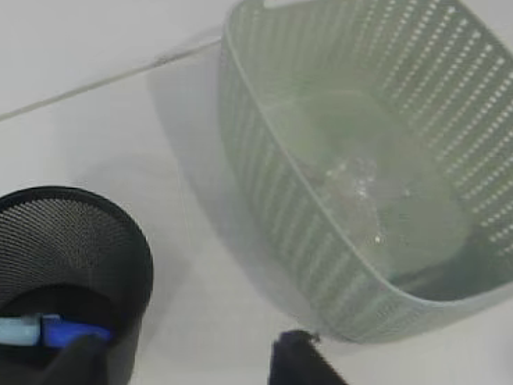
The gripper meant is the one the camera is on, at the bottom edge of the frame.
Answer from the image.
Input: Is the green basket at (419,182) left or right of the robot hand?
Output: Aligning the TCP with the green basket requires a shift to the right.
Input: Along the approach axis only, how far from the fingertips to the green basket?
Output: The approach-axis offset between the TCP and the green basket is 0.316 m.
